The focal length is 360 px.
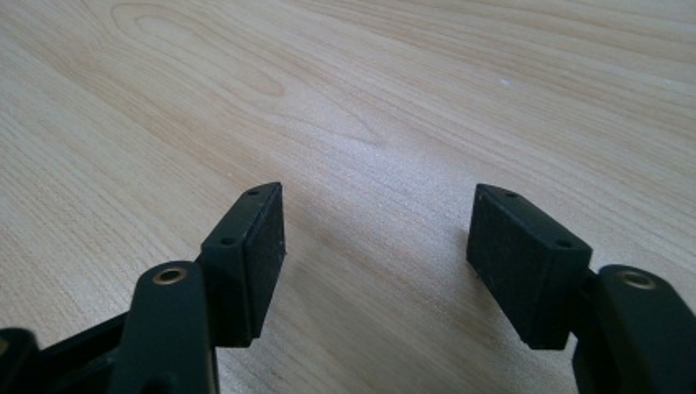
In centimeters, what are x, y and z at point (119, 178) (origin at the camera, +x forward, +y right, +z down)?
(13.6, -8.8, -0.7)

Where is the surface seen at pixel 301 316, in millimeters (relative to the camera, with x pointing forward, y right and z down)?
(104, -13, 35)

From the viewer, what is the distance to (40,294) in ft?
0.39

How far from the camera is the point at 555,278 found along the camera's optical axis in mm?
66

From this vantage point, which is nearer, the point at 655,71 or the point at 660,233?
the point at 660,233

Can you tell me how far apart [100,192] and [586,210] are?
0.553ft

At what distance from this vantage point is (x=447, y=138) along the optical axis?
0.13 meters

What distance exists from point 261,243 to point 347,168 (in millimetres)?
57

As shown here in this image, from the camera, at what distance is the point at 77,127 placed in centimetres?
15.2

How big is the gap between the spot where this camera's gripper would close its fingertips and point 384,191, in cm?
1.2

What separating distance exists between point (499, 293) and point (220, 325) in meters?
0.06

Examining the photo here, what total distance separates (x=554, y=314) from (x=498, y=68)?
0.10 m

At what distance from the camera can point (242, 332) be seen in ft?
0.23

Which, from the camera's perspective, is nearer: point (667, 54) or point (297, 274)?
point (297, 274)

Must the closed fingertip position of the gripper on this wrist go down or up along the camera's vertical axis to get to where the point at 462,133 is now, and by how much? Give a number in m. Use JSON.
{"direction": "up", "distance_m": 0.029}

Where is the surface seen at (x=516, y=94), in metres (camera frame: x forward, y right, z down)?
(0.132, 0.063, -0.038)

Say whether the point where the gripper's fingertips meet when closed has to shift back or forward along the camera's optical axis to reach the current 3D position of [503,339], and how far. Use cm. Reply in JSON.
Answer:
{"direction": "back", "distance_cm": 1.8}

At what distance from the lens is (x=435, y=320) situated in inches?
3.89

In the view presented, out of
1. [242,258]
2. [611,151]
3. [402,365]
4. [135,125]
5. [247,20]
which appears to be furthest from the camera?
[247,20]

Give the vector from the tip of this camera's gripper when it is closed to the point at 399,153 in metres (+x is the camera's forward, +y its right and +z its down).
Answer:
(0.014, 0.010, -0.022)

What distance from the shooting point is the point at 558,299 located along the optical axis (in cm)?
6.8

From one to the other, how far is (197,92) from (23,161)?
0.08m

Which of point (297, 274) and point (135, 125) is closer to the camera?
point (297, 274)

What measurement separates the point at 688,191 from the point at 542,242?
0.08 m

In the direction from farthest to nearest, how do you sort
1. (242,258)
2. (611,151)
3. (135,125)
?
(135,125) → (611,151) → (242,258)

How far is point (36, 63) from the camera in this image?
17.7cm

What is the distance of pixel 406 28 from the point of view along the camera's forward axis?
0.509 ft
